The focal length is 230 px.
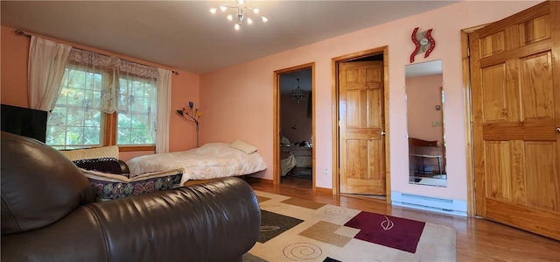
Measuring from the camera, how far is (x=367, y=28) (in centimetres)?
334

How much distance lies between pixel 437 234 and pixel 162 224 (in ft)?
7.29

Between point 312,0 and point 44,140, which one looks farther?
point 44,140

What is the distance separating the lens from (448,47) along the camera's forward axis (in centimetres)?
277

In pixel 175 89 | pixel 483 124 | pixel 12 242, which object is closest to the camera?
pixel 12 242

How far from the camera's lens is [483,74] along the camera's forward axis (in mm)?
2518

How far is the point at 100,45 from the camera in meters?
3.91

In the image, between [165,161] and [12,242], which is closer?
[12,242]

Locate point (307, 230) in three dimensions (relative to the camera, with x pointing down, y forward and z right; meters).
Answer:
(0.89, 2.10, 0.25)

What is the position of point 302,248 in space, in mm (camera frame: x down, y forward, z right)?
(884, 1769, 168)

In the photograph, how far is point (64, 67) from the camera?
3662 mm

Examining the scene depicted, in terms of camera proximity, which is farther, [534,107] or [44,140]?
[44,140]

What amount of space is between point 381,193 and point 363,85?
1637 millimetres

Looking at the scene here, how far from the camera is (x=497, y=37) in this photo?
2.40 m

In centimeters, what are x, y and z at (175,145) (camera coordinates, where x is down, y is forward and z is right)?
(31, 527, -235)

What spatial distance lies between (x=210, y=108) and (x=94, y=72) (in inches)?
87.5

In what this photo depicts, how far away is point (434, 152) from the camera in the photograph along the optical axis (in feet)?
9.59

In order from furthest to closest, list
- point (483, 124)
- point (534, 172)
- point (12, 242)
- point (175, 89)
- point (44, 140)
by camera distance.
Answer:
point (175, 89) > point (44, 140) > point (483, 124) > point (534, 172) > point (12, 242)

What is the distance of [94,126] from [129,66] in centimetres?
125

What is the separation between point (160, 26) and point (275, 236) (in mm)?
3113

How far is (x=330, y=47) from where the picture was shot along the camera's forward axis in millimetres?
3711

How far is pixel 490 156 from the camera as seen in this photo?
2.46 meters

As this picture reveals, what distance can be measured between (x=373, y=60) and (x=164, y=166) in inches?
133
